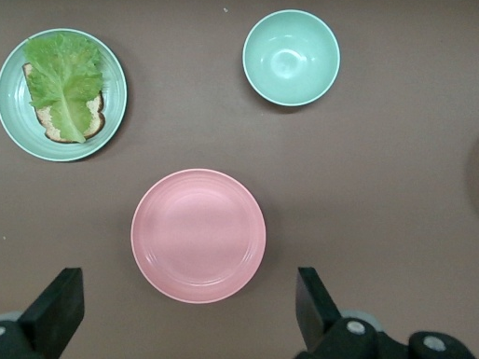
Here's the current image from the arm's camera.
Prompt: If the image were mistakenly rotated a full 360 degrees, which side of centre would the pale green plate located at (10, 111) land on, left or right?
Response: Left

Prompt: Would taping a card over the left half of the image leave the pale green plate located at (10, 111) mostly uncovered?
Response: No

